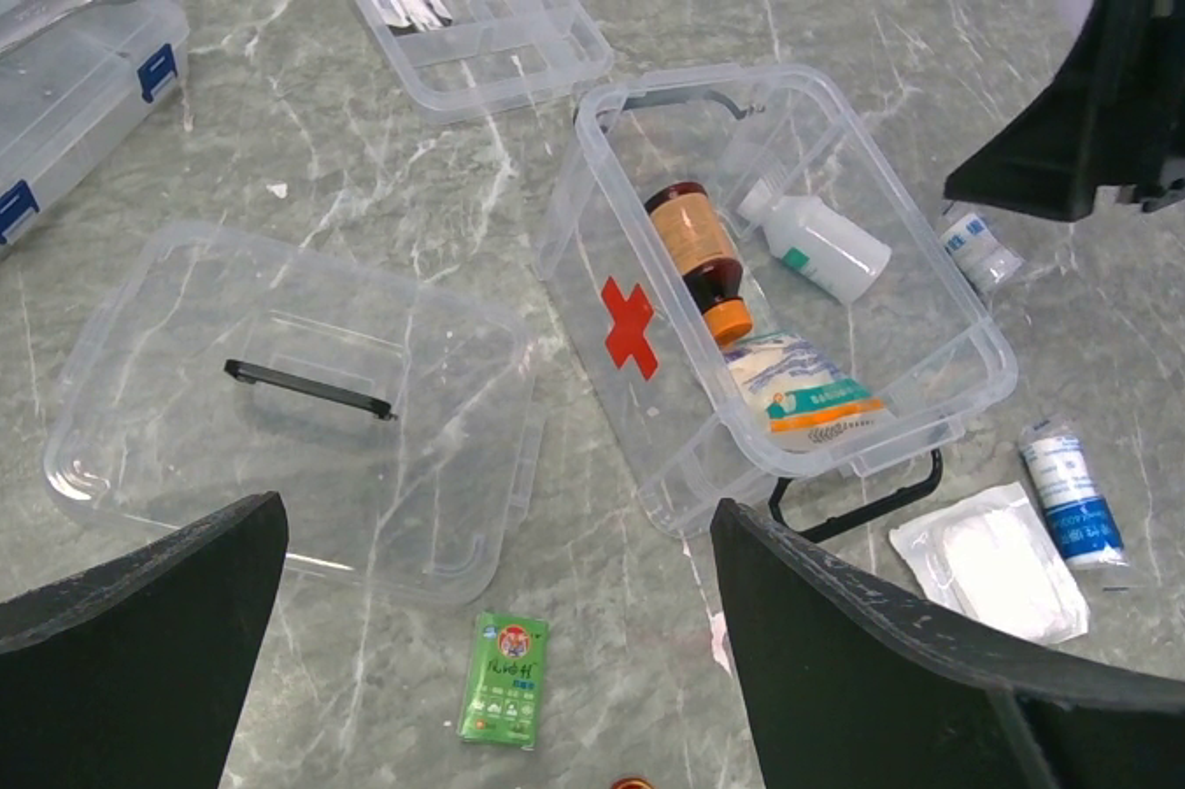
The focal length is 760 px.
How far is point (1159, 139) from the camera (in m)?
0.33
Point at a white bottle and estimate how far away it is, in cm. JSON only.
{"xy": [821, 244], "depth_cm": 46.1}
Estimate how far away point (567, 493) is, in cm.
41.6
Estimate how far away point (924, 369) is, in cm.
41.1
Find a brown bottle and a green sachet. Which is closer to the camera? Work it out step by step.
Brown bottle: at (686, 223), depth ≈ 46.0 cm
Green sachet: at (505, 674), depth ≈ 35.2 cm
Comparison: 35.2 < 46.0
Answer: green sachet
